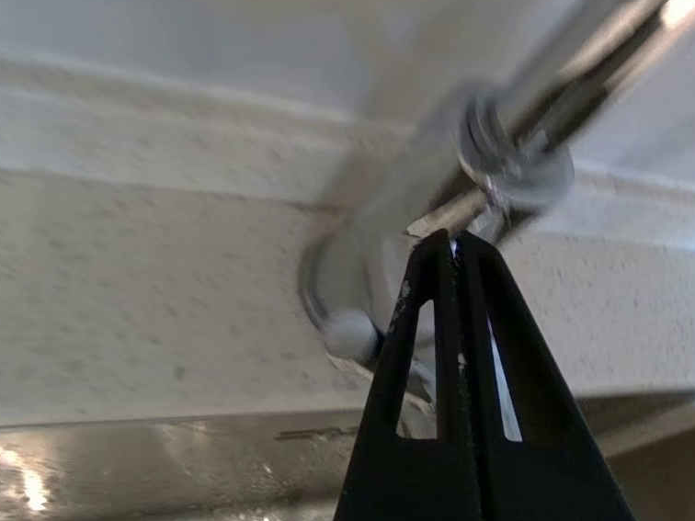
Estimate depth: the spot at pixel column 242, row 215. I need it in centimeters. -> 27.7 centimeters
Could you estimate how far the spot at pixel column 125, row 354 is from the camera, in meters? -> 0.230 meters
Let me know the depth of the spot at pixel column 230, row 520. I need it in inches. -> 15.9 inches
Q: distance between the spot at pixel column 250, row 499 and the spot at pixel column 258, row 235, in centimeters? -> 20.5 centimeters
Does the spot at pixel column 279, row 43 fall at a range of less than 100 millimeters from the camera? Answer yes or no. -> no
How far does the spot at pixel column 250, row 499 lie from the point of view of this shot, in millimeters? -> 392 millimeters
